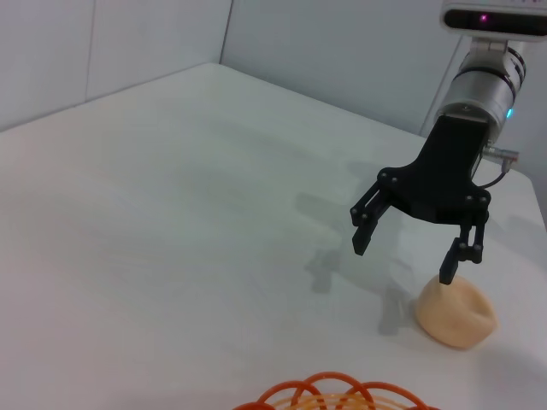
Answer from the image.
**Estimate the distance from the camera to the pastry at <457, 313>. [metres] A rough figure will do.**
About 0.41 metres

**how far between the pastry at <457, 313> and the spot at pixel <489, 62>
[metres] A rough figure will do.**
About 0.22 metres

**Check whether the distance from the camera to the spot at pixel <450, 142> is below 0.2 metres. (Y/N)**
N

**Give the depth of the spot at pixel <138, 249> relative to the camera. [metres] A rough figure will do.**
About 0.43 metres

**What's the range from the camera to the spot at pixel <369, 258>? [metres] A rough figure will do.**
About 0.52 metres

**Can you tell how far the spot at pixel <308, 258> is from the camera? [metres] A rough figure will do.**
About 0.49 metres

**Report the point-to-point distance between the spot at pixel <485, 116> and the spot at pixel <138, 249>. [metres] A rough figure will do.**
About 0.31 metres

